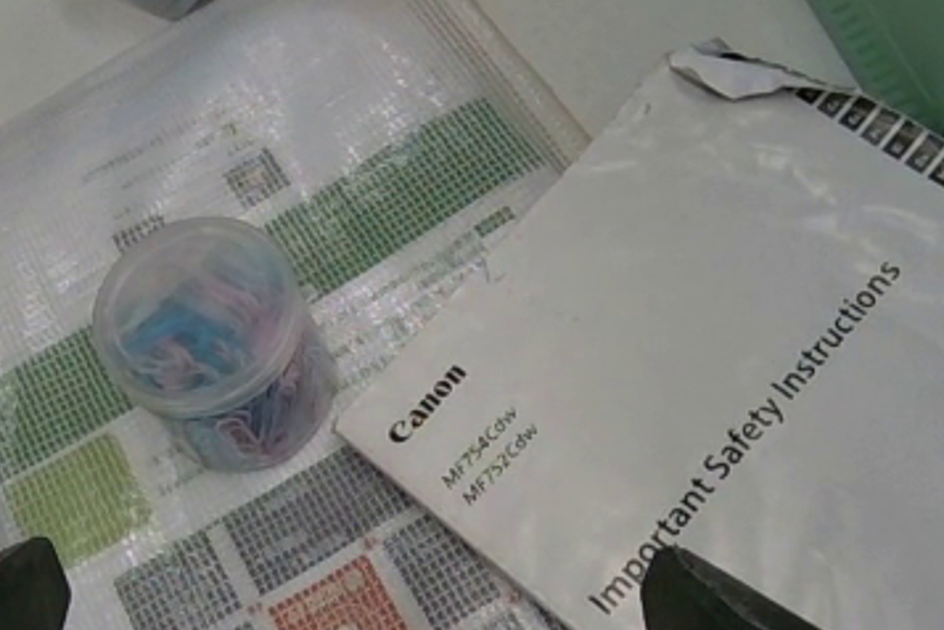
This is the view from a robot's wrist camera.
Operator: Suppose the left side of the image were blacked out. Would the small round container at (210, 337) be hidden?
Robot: yes
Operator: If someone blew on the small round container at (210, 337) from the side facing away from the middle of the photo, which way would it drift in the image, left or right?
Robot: right
